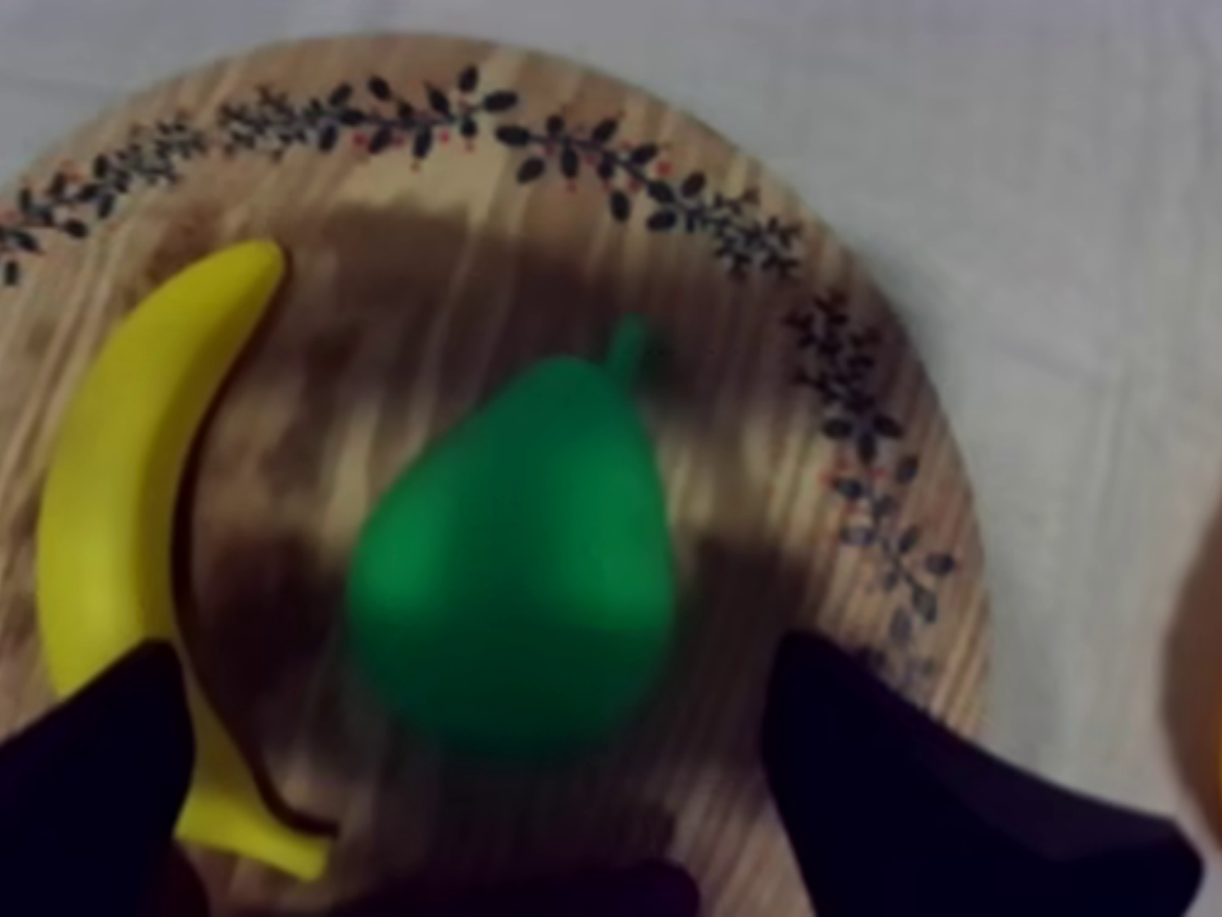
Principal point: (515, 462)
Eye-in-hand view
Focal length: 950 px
Operator: What are the coordinates, in centimeters, of the banana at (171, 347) in a camera-centered frame with axes x right, y down, z forward?
Robot: -7.5, -2.5, 19.7
Operator: camera frame is x right, y down, z forward. where is the green pear, in centimeters?
Robot: 0.0, 1.8, 16.8
